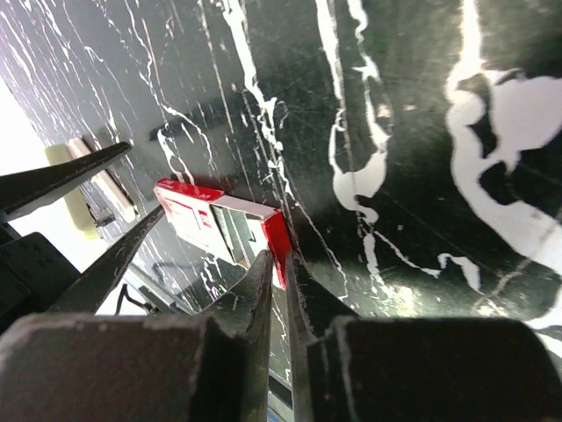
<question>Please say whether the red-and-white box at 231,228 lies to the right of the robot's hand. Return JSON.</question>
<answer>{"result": false}</answer>
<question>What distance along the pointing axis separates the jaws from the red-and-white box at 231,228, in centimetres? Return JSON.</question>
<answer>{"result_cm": 1.9}</answer>
